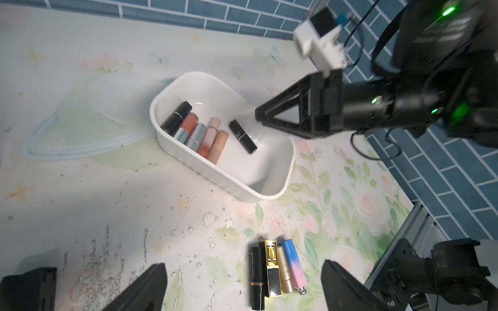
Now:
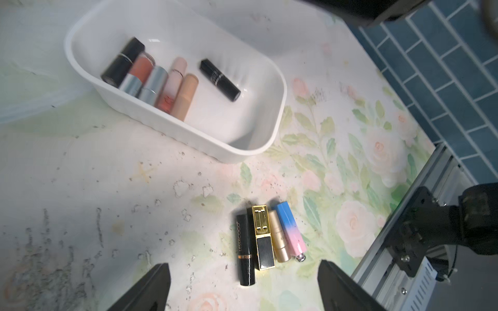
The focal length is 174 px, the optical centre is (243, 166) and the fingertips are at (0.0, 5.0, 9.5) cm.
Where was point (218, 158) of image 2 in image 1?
[239, 198]
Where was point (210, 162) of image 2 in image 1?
[232, 200]
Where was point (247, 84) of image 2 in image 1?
[263, 141]
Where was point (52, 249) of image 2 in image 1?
[108, 260]
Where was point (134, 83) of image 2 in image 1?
[183, 134]
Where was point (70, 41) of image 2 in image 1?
[155, 102]
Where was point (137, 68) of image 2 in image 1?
[186, 123]
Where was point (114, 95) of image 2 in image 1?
[170, 142]
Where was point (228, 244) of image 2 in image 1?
[242, 272]
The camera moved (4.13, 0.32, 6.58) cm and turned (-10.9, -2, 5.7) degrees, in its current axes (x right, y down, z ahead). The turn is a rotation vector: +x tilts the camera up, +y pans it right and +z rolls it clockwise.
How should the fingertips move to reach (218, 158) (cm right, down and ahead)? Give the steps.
Same point in image 1: (239, 198)
Lens distortion: small
With the camera's turn undone = (239, 198) rotated by (10.9, 2, -5.7) degrees = (247, 165)
Parallax in x = 247 - 218 = 29 px
Pixels from centre = 247 - 243 = 4 px
Depth = (focal length · move right - pixels from centre · move ahead) / parallax = (174 · 4.13 - 4 · 6.58) / 29 = (718.62 - 26.32) / 29 = 692.3 / 29 = 23.9 cm
Right of the camera ≈ -3.4 cm
Down from the camera ≈ -0.9 cm
Offset = (right, down, depth) - fingertips = (-3.4, -0.9, 23.9) - (0.0, 5.0, 9.5) = (-3.4, -5.9, 14.4) cm
Would the fingertips close on that exact spot? no
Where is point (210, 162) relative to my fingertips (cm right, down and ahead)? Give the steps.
Same point in image 1: (232, 200)
Lens distortion: small
With the camera's turn undone = (232, 200) rotated by (10.9, 2, -5.7) degrees = (240, 167)
Parallax in x = 240 - 210 = 30 px
Pixels from centre = 240 - 243 = -3 px
Depth = (focal length · move right - pixels from centre · move ahead) / parallax = (174 · 4.13 - (-3) · 6.58) / 30 = (718.62 - (-19.74)) / 30 = 738.36 / 30 = 24.6 cm
Right of the camera = (x - centre x) · depth / focal length = (210 - 243) · 24.6 / 174 = -4.7 cm
Down from the camera = (y - centre y) · depth / focal length = (162 - 166) · 24.6 / 174 = -0.6 cm
Offset = (right, down, depth) - fingertips = (-4.7, -0.6, 24.6) - (0.0, 5.0, 9.5) = (-4.7, -5.6, 15.1) cm
Would the fingertips close on that exact spot? no
